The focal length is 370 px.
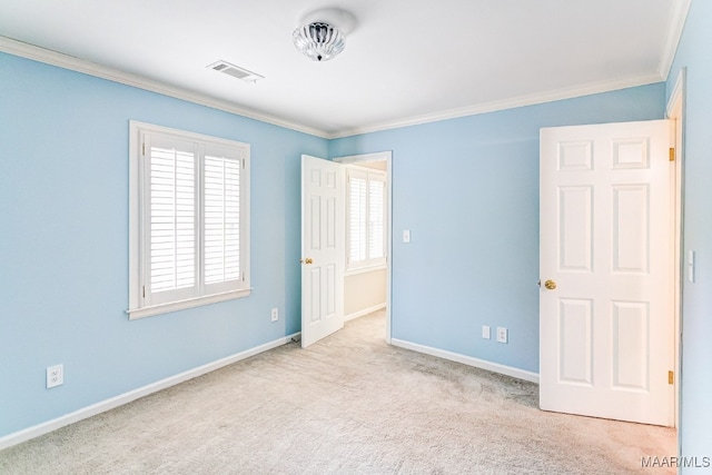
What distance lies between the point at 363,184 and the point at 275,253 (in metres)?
1.84

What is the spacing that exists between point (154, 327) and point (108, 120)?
1559 millimetres

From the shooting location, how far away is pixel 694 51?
1609 mm

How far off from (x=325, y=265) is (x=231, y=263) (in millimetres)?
1093

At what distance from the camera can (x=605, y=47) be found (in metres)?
2.27

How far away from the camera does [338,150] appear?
451cm

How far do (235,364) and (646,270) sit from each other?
10.9ft

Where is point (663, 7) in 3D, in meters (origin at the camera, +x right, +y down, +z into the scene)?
(1.53, -1.14, 1.85)

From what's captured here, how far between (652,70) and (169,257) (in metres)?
3.79

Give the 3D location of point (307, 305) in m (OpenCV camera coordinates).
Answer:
(-0.51, 0.72, 3.94)

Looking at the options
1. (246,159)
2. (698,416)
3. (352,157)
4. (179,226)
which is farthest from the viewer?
(352,157)

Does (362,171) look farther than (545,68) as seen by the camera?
Yes

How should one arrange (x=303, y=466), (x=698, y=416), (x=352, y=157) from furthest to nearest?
(x=352, y=157), (x=303, y=466), (x=698, y=416)

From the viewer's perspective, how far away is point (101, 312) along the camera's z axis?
260 cm

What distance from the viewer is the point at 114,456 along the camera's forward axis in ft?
6.92

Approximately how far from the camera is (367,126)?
4145 mm

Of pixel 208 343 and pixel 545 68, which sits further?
pixel 208 343

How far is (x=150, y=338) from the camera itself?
9.48 ft

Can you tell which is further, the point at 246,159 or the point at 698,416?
the point at 246,159

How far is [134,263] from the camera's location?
2.75m

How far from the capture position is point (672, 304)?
2342 millimetres

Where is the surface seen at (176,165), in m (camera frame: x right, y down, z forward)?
(-1.43, -0.58, 2.97)

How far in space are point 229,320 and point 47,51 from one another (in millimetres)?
2364
